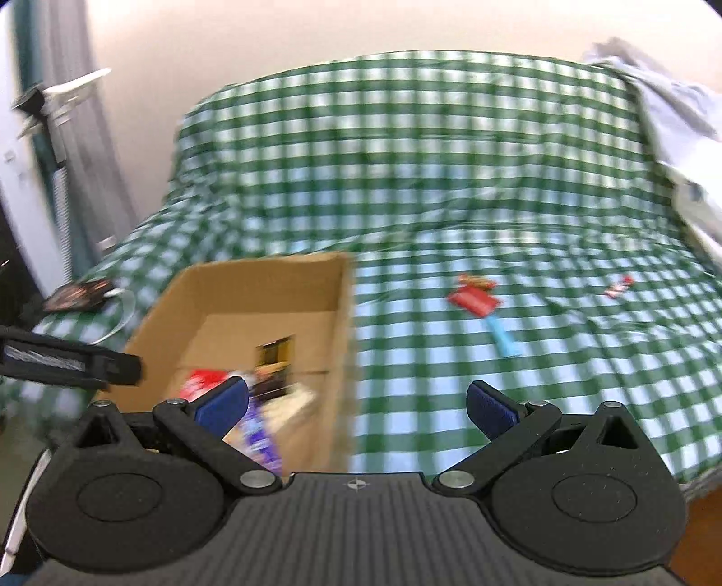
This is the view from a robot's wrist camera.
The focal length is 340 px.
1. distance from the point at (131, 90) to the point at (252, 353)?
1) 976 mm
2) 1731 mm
1
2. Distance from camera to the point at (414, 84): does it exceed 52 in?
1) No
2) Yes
1
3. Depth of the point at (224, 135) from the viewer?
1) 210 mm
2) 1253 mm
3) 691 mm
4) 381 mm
3
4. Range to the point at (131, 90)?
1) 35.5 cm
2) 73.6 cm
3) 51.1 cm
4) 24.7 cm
2
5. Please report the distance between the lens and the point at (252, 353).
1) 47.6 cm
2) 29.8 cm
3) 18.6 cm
1
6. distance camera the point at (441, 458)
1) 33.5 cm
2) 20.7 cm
1
